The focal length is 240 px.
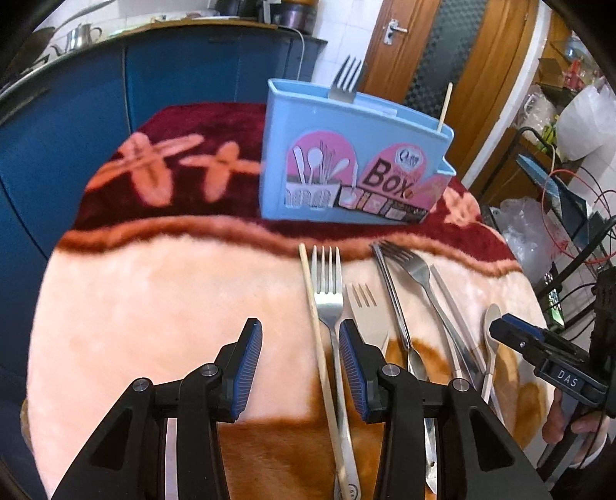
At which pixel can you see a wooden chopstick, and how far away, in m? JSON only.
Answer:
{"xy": [320, 346], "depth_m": 0.140}

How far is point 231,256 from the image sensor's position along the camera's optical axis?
0.546ft

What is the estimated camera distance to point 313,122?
135 mm

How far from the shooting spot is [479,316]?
180 millimetres

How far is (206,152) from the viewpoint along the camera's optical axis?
242 mm

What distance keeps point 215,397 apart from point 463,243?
29.1cm

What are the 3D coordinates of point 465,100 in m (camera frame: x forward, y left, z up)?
(0.872, -0.926, 0.929)

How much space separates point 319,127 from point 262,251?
9.7 cm

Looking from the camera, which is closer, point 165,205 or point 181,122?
point 165,205

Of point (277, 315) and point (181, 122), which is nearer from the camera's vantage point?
point (277, 315)

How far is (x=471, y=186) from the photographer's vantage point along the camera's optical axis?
1161mm

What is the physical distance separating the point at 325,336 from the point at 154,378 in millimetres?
110

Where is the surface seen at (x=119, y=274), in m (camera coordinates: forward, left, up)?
(0.137, 0.134, -0.008)

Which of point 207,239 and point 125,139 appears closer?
point 207,239

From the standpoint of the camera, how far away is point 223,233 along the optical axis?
0.584 feet

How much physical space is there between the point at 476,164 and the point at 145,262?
1659mm

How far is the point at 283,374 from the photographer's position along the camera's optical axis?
0.128m

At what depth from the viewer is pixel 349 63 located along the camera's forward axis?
0.143 meters
